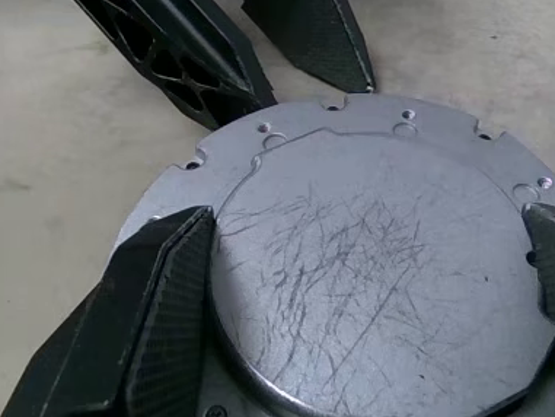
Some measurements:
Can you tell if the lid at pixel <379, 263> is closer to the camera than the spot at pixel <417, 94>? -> Yes.
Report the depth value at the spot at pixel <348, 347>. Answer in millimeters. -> ~86 mm.
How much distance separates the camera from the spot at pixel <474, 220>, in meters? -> ~0.100 m.
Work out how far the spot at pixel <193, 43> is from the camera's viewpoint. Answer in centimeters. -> ~12.3 cm.
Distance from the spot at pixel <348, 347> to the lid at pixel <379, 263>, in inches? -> ~0.6 in.
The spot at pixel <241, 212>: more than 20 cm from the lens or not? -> No.
